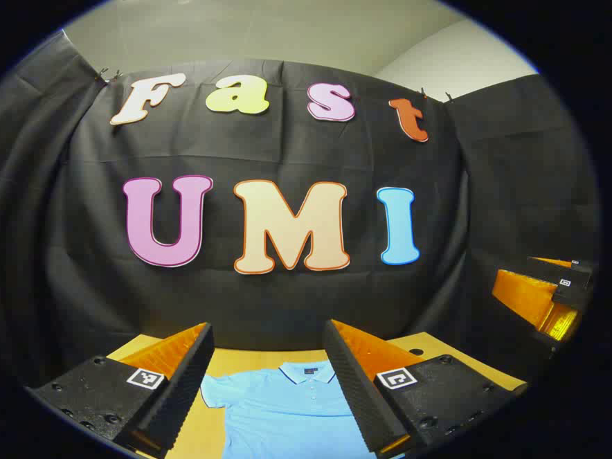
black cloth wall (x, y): 272,150
